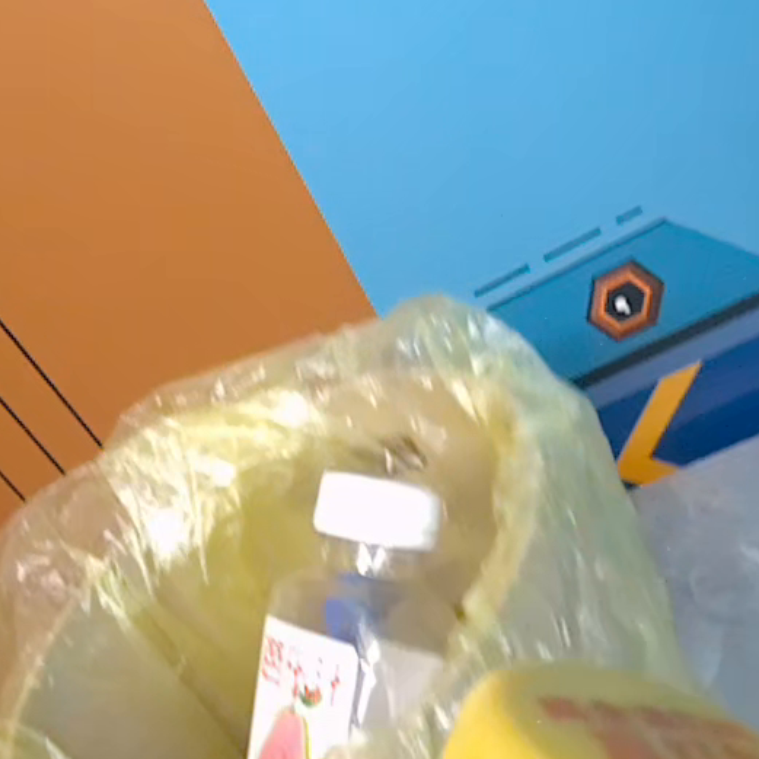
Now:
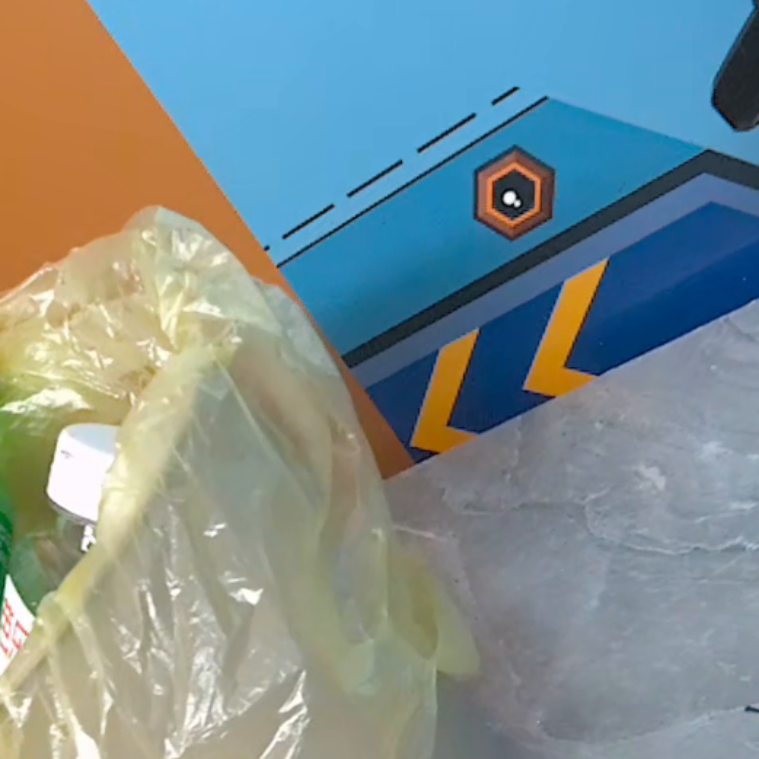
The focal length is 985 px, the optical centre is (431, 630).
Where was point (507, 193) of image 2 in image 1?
[620, 300]
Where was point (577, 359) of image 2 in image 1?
[663, 451]
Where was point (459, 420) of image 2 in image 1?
hidden
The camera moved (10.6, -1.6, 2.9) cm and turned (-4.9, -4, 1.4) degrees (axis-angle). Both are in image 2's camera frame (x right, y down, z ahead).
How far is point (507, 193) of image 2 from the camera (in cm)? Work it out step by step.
Match in image 1: (620, 300)
Lens distortion: small, but non-square pixels can throw off triangulation
Estimated depth ≈ 52.9 cm
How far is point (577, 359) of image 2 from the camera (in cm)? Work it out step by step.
Match in image 1: (663, 451)
Lens distortion: small, but non-square pixels can throw off triangulation
Estimated depth ≈ 59.8 cm
